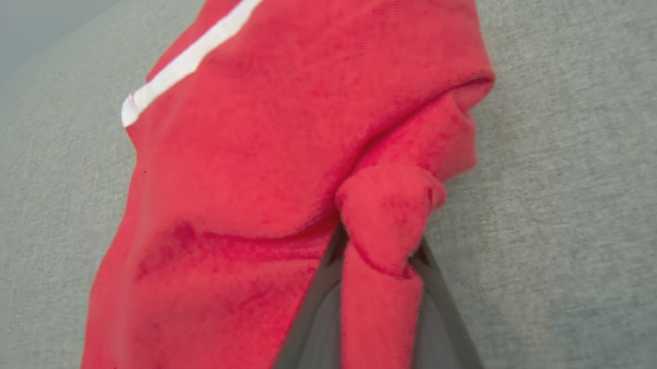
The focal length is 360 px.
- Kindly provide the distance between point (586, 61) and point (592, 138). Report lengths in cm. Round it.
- About 3 cm.
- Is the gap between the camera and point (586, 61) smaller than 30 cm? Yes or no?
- Yes.
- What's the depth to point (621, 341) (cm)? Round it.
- About 9 cm.
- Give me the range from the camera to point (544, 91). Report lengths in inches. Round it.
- About 5 in.
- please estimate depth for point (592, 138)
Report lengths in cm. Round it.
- About 11 cm.
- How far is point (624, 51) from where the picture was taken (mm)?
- About 119 mm.
